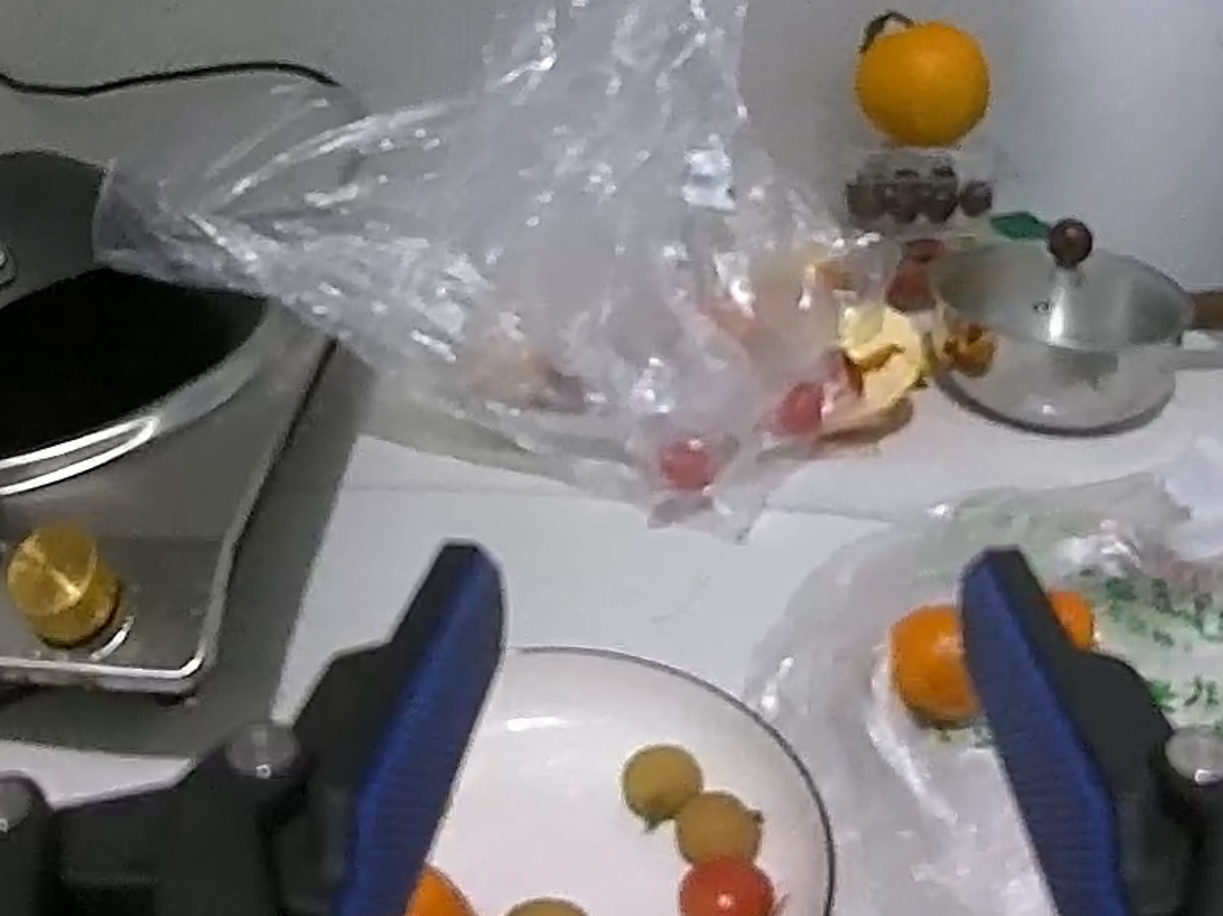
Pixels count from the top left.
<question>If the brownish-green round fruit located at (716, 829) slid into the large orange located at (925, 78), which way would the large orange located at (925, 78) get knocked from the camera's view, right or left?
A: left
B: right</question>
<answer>B</answer>
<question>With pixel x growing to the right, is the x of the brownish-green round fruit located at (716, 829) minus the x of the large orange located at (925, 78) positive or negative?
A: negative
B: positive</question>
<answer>A</answer>
